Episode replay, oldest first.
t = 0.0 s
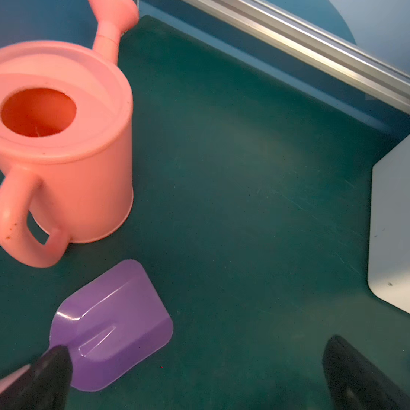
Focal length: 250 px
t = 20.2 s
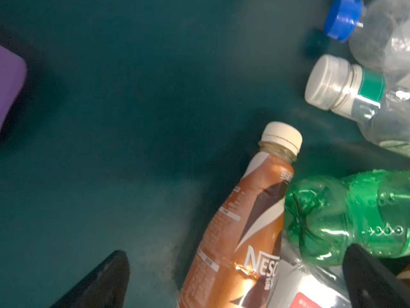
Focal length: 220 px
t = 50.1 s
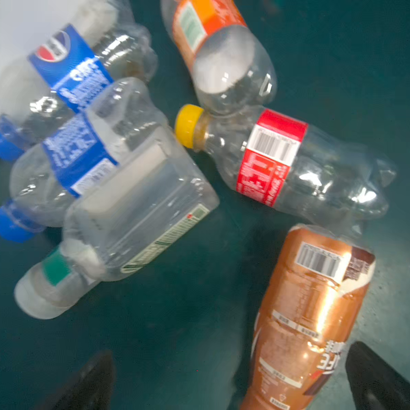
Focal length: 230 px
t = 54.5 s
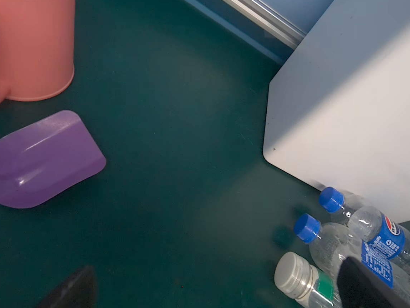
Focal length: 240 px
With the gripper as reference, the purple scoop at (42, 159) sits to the left.
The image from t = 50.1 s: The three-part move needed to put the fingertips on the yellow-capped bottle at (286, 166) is 4.1 centimeters to the right, 5.1 centimeters up and 8.5 centimeters forward.
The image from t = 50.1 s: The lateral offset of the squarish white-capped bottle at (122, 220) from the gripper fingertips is 6.6 centimeters to the left.
